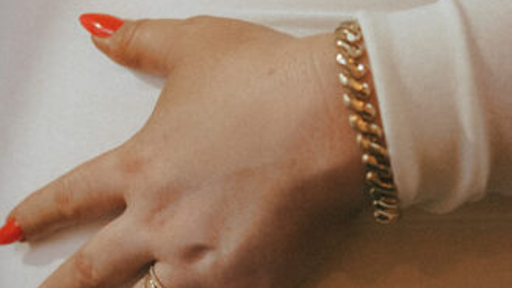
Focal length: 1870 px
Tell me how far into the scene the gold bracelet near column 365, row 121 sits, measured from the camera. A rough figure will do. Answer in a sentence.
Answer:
Seen from the camera, the gold bracelet near column 365, row 121 lies at a depth of 57 cm.
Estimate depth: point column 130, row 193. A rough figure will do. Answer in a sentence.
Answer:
Measured from the camera, point column 130, row 193 is 61 cm away.
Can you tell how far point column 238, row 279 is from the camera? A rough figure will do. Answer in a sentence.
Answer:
From where the picture was taken, point column 238, row 279 is about 58 cm away.
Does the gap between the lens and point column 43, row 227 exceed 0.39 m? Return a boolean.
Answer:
true
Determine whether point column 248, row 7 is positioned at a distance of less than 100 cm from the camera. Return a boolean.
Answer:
true
